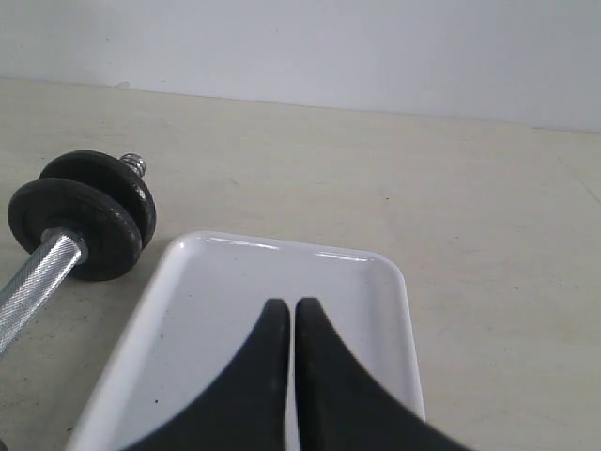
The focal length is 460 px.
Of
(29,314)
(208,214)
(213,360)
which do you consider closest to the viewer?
(29,314)

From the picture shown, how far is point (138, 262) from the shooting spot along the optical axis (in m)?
0.381

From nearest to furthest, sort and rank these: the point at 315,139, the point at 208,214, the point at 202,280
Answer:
the point at 202,280
the point at 208,214
the point at 315,139

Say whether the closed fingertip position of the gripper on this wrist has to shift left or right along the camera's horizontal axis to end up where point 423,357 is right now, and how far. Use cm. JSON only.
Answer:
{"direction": "right", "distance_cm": 8.8}

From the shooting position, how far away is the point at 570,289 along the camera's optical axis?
0.400 meters

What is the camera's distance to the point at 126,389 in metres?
0.286

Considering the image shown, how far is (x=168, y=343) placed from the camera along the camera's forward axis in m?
0.318

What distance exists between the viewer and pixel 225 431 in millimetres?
63

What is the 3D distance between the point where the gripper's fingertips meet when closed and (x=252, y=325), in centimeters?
22.6

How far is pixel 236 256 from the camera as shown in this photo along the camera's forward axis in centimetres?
39.4

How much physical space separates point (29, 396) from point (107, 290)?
90 millimetres

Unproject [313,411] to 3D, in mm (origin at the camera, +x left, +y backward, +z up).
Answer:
(-2, -78, -35)

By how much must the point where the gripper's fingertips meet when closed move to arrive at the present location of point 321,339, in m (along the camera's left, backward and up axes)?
(-0.005, 0.027, 0.005)

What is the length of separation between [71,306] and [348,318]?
0.203 metres

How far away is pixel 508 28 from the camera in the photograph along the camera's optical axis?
59.6 cm

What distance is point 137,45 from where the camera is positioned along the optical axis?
62.9 cm

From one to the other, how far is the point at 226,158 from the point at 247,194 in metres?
0.075

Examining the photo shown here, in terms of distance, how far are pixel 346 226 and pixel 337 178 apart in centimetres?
8.7

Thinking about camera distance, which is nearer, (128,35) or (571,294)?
(571,294)

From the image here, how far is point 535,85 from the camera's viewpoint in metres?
0.641

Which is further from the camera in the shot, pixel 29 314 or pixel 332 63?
pixel 332 63

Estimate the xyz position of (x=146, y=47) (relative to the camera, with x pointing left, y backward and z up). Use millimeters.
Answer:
(206, -630, 212)

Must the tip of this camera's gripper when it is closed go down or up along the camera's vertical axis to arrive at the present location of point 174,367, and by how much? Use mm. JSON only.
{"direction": "down", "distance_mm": 74}

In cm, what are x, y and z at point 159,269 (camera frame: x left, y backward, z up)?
(11.0, -36.6, -5.1)

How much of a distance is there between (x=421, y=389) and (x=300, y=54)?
0.463m

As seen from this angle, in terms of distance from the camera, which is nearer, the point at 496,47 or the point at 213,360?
the point at 213,360

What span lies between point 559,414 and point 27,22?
2.356ft
